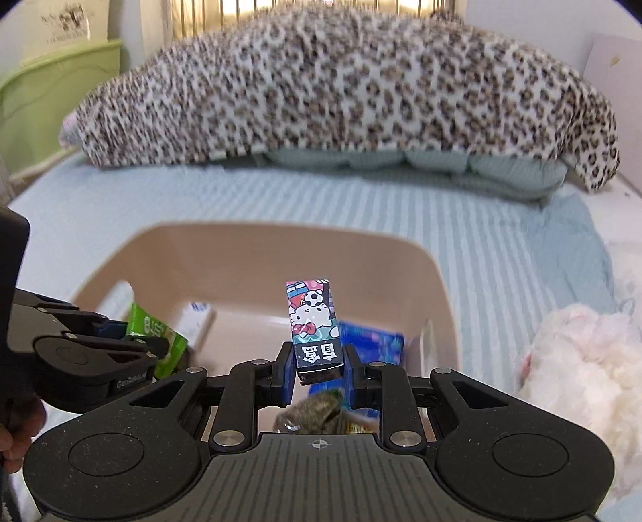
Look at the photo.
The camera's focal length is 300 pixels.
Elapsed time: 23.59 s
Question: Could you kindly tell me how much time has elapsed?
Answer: The elapsed time is 23.59 s.

Question: I'd like the distance from the camera to the leopard-print blanket @ <341, 88>.
Answer: 455 mm, roughly.

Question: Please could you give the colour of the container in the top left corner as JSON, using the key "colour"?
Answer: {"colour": "green"}

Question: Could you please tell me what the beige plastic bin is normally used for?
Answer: Holding or storing things

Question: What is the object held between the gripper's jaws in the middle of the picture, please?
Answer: A small cartoon-printed box

